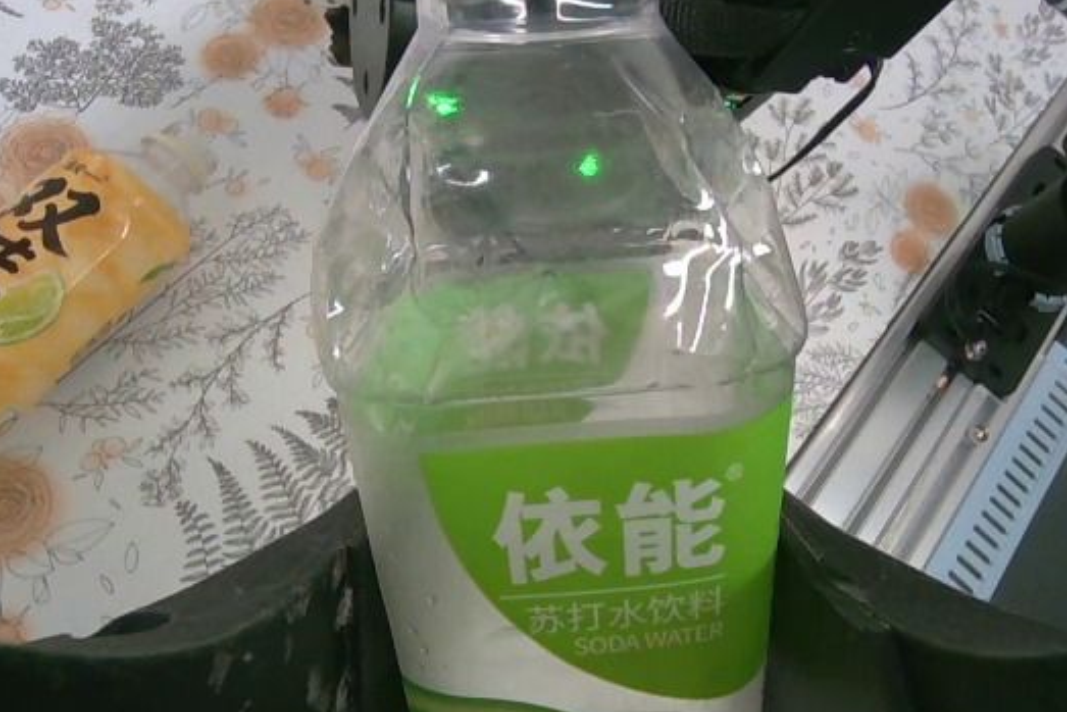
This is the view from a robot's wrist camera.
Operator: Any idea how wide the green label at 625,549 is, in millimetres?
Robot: 36 mm wide.
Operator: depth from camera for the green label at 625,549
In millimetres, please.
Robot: Roughly 90 mm.
